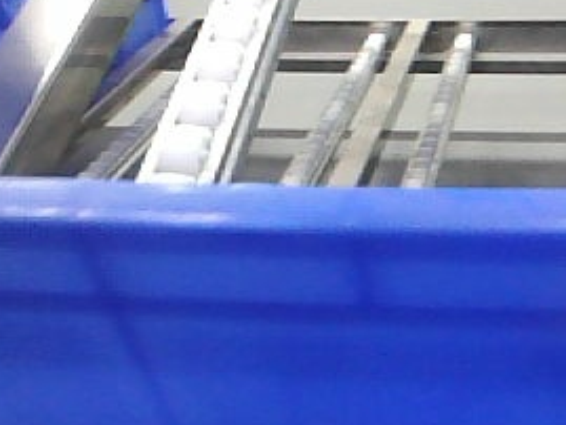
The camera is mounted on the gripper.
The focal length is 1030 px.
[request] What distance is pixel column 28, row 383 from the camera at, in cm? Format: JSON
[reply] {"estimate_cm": 31.9}
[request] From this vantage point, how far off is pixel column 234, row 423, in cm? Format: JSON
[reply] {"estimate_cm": 31.5}
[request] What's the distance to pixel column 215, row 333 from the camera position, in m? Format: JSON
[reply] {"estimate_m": 0.281}
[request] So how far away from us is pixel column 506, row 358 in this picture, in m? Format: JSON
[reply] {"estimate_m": 0.265}
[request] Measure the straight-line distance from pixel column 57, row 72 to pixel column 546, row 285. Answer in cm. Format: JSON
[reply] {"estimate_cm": 38.2}
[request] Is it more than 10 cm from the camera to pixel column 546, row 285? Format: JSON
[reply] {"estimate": true}
